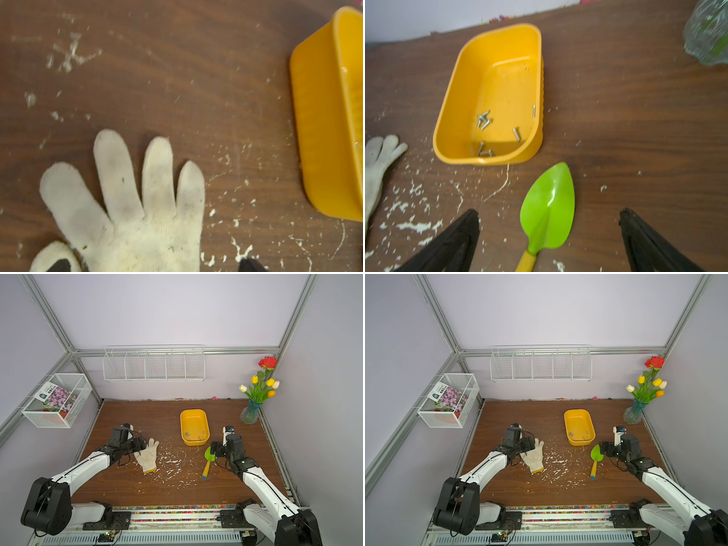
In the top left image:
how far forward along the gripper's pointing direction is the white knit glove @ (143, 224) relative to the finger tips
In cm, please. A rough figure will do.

I'd say 7 centimeters.

